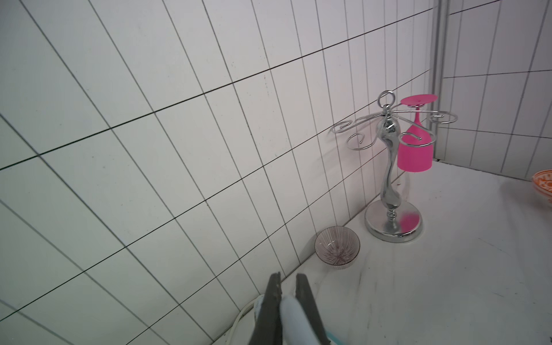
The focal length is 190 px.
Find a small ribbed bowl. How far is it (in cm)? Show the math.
Location: (338, 242)
Opposite edges: (326, 263), (348, 228)
Size in the image = sqrt((348 - 326)**2 + (263 - 228)**2) = 41 px
Real size ~ 10.2 cm
Depth = focal length * real size / size in the image = 190 * 10.2 / 41 = 47.3 cm
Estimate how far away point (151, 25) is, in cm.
26.0
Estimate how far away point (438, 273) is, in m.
0.416
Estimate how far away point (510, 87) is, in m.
0.537
